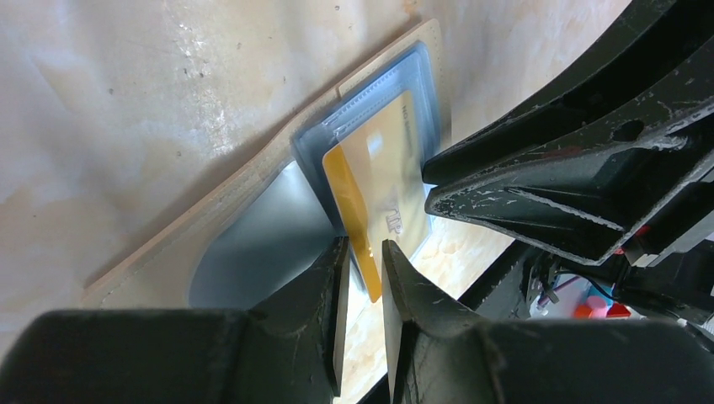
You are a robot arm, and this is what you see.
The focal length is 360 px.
Prompt: Which object has the greater depth, point (199,166) or point (39,45)? Answer in a sentence.
Response: That's point (199,166).

Prompt: Which object has the greater depth, point (387,30) or point (639,118)? Answer in a sentence.
Response: That's point (387,30).

Prompt: Which object has the greater depth, point (119,286) or point (519,108)? Answer in a sentence.
Response: That's point (519,108).

Prompt: Measure point (39,45) to point (119,286), straight line. Answer in inches. Tell me briefly.
Response: ~2.5 inches

Prompt: Can you measure point (639,118) to point (199,166) (inches)? Tell me briefly.
Response: About 5.6 inches.

Prompt: If I'm looking through this camera, how far away is point (263,113) (inches)? Tell me briefly.
Response: Approximately 4.6 inches.

Prompt: Determine the distance from point (263,113) to point (519,108). Answer in inches. Tell me briefly.
Response: Estimated: 4.4 inches.

